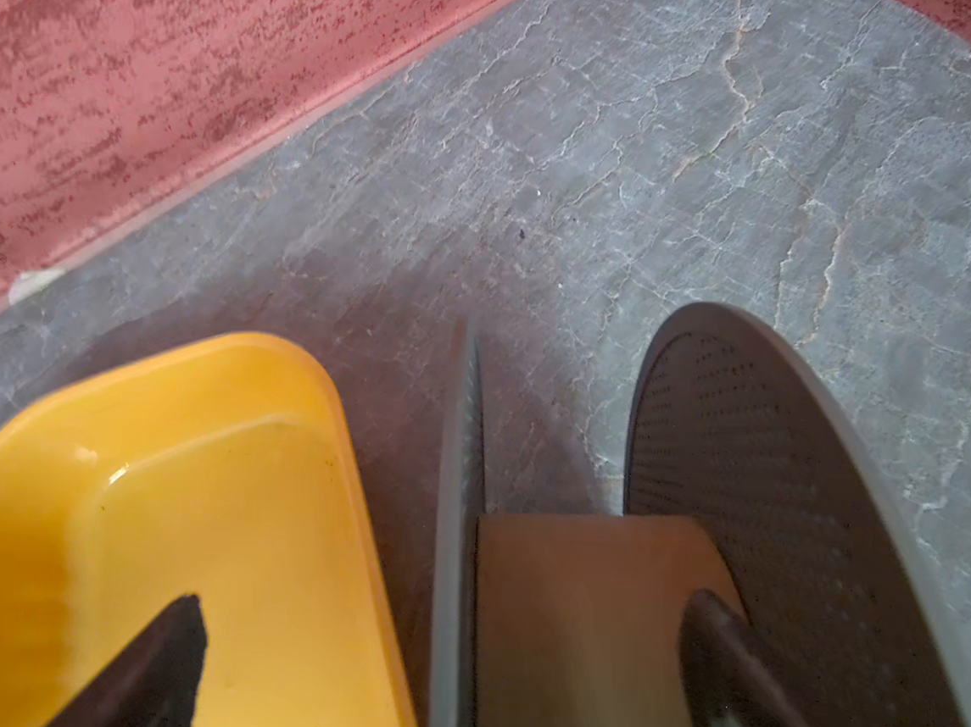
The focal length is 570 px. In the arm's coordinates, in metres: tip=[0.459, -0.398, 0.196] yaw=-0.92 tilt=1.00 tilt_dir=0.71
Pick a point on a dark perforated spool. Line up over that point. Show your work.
Dark perforated spool: at (744, 446)
Going straight down, the gripper lands at: (436, 630)
Error right in the image ≈ 0.069 m
Error up in the image ≈ 0.036 m
Image right, in the arm's axes = (cos(yaw), sin(yaw)) = (cos(-0.92), sin(-0.92)) = (0.606, -0.796)
Image up, in the arm's axes = (-sin(yaw), cos(yaw)) = (0.796, 0.606)
Move = error right × image right + error up × image up = 0.069 × (0.606, -0.796) + 0.036 × (0.796, 0.606) = (0.070, -0.033) m
Target = tip + move = (0.459, -0.398) + (0.070, -0.033) = (0.529, -0.431) m
Distance to move = √(0.070² + (-0.033)²) = 0.077 m
Already lined up (within 0.02 m)? 0.077 ≥ 0.02, so no
